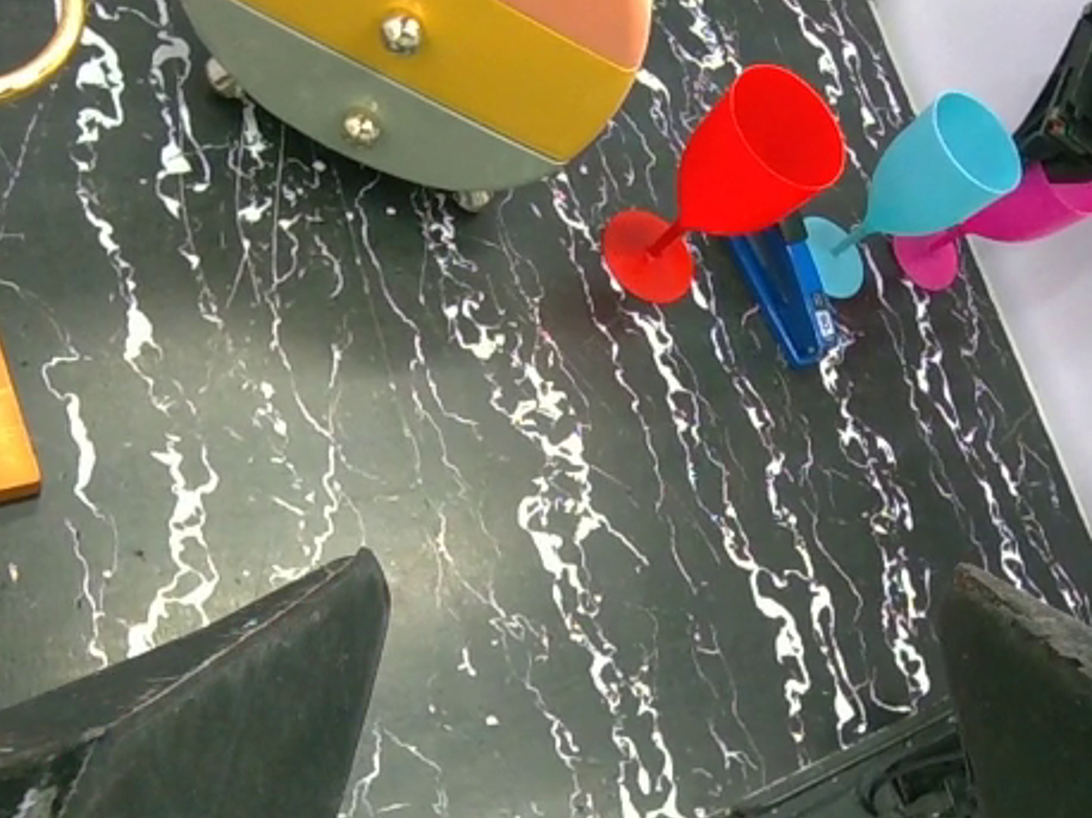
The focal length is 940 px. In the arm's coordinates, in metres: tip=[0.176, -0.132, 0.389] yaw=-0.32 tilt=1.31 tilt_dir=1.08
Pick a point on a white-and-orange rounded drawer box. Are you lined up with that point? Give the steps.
White-and-orange rounded drawer box: pixel (444, 32)
Where the gripper would land if lowered vertically: (249, 751)
Gap right in the image ~ 0.011 m
Gap up in the image ~ 0.335 m
Image right, in the arm's axes = (cos(yaw), sin(yaw)) = (cos(-0.32), sin(-0.32)) = (0.949, -0.315)
Image up, in the arm's axes = (-sin(yaw), cos(yaw)) = (0.315, 0.949)
Move = gap right * image right + gap up * image up = 0.011 * (0.949, -0.315) + 0.335 * (0.315, 0.949) = (0.116, 0.314) m
Goal = tip + move = (0.176, -0.132) + (0.116, 0.314) = (0.292, 0.182) m
Length of the move = sqrt(0.116**2 + 0.314**2) = 0.335 m
Lined up (within 0.02 m)? 0.335 >= 0.02, so no
